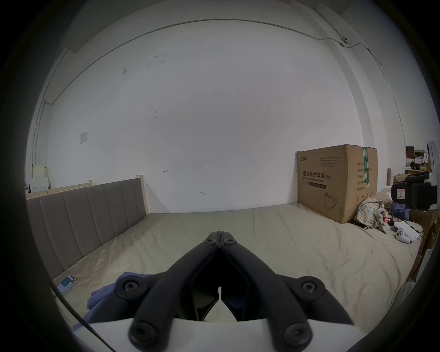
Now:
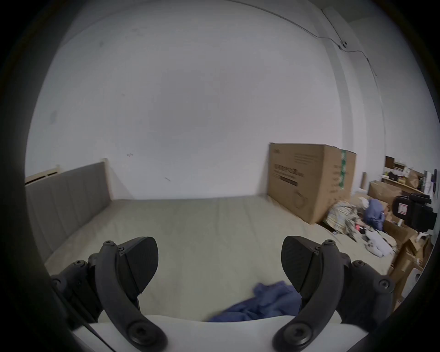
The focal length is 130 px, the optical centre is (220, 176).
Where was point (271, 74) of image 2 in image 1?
[287, 85]
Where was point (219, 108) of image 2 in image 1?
[246, 123]
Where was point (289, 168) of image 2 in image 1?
[317, 173]
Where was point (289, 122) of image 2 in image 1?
[310, 129]
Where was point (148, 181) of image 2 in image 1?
[183, 195]
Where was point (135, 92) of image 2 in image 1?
[166, 113]
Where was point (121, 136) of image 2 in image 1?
[155, 153]
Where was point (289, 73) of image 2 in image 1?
[303, 82]
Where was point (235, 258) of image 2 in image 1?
[275, 257]
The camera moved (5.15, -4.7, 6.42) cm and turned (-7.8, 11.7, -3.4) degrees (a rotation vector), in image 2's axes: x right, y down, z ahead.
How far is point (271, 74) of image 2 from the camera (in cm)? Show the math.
In image 1: (287, 85)
Lens distortion: too large to triangulate
Depth by eye ≈ 98.7 cm
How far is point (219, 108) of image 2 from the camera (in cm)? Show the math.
In image 1: (246, 123)
Lens distortion: too large to triangulate
Depth by eye ≈ 99.3 cm
